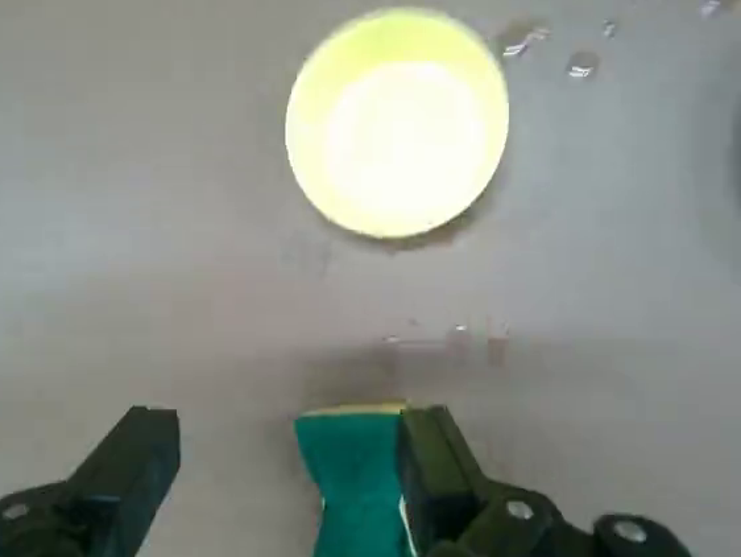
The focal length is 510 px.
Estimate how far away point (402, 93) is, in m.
0.310
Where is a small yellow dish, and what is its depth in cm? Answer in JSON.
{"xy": [400, 106], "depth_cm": 31.1}
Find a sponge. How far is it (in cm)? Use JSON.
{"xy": [350, 441], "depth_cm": 29.9}
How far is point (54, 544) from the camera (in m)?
0.083
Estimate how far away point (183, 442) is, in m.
0.362
